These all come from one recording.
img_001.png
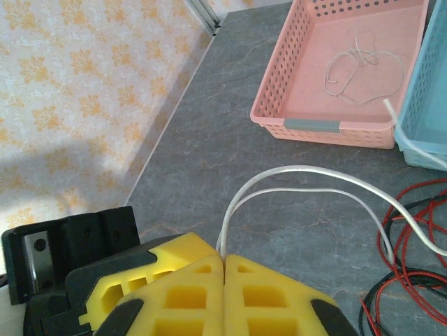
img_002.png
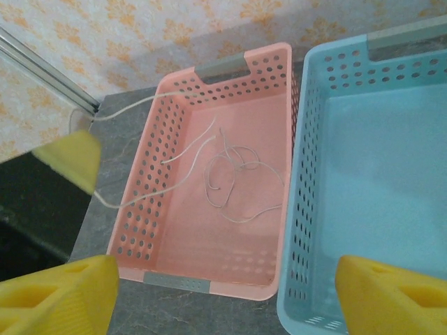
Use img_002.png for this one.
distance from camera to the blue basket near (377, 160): 30.5 cm
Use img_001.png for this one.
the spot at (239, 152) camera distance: 53.2 cm
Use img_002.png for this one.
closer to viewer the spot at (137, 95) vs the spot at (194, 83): the spot at (194, 83)
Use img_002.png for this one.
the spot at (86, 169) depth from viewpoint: 14.9 cm
